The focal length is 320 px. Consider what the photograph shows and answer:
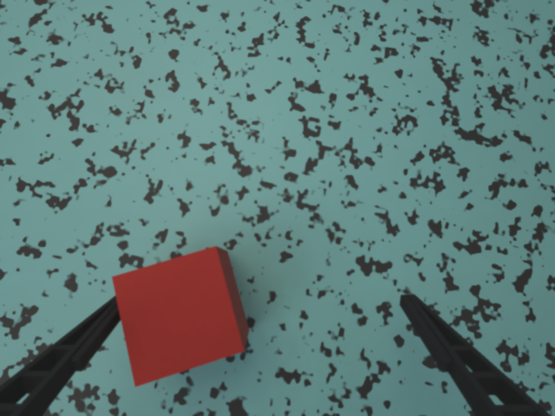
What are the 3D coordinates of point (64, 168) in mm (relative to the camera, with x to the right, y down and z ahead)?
(-88, -16, 133)

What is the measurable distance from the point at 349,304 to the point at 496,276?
0.062m

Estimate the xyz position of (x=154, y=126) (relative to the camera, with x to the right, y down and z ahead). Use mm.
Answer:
(-52, -35, 138)

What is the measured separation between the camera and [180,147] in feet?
0.449

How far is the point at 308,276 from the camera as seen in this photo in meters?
0.129

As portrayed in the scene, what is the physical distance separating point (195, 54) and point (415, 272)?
0.438 ft

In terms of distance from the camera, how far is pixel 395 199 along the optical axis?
0.136 meters

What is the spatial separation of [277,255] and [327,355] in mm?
43

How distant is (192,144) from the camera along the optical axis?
137mm

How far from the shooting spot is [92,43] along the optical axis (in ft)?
0.472

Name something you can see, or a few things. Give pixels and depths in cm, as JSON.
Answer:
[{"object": "cube", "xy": [180, 314], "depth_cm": 9.5}]

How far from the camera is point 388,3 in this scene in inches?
6.05

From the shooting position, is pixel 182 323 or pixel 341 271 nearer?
pixel 182 323

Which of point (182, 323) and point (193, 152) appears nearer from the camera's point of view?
point (182, 323)

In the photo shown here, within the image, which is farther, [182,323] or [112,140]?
[112,140]

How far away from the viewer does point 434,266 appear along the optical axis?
0.132 meters

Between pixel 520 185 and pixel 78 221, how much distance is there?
0.186 metres

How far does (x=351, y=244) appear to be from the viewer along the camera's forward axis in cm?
13.2
